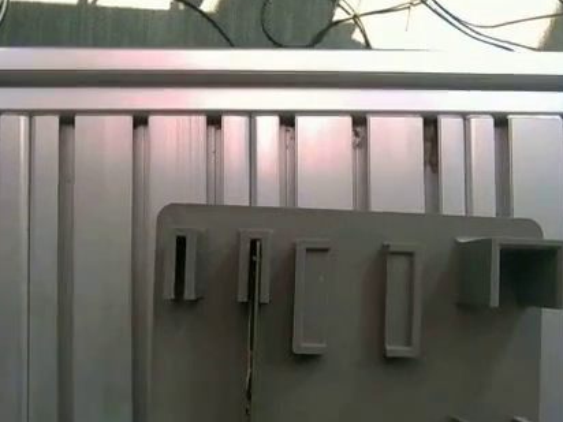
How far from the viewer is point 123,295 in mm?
284

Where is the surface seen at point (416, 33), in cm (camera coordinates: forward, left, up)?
(119.4, -28.7, 37.7)

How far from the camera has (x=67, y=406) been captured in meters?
0.277

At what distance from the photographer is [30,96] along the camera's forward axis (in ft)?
0.965

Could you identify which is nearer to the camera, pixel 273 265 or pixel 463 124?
pixel 273 265

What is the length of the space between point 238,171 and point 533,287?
6.46 inches

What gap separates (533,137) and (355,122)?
99mm

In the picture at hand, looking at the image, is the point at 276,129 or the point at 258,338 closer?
the point at 258,338

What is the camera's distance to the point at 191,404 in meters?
0.272

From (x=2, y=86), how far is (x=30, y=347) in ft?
0.464

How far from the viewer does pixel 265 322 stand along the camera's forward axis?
27.9 cm

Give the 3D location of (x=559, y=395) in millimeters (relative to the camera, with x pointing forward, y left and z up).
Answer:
(289, -152, -101)

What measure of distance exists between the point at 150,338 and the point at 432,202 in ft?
0.557

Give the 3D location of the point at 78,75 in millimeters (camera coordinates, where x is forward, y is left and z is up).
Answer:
(297, 110, 73)

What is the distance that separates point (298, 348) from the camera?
0.876 ft

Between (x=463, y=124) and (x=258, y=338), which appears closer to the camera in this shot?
(x=258, y=338)

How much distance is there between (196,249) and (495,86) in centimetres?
19.1

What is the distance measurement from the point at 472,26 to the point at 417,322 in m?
1.091

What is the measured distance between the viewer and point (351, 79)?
1.007ft

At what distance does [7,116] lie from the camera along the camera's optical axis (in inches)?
11.50

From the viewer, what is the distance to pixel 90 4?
1.161m
